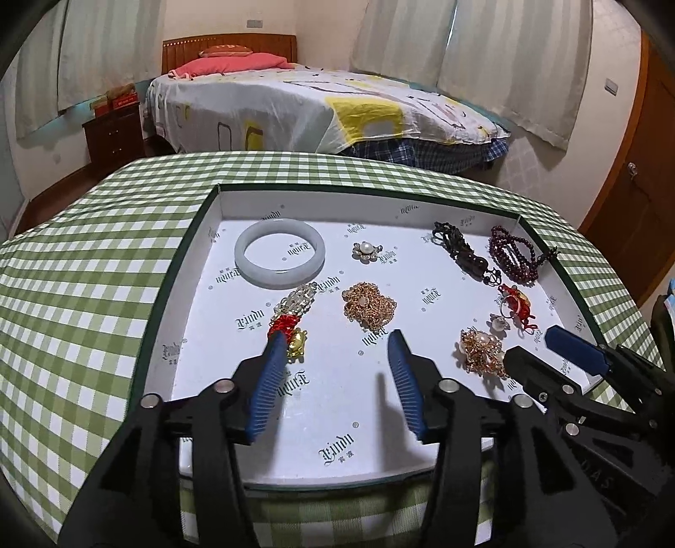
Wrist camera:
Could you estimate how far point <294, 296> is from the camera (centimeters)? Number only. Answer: 17
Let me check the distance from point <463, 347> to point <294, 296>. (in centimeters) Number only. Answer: 12
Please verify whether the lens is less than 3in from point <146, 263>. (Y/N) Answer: N
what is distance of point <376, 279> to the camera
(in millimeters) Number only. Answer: 195
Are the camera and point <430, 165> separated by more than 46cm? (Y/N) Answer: Y
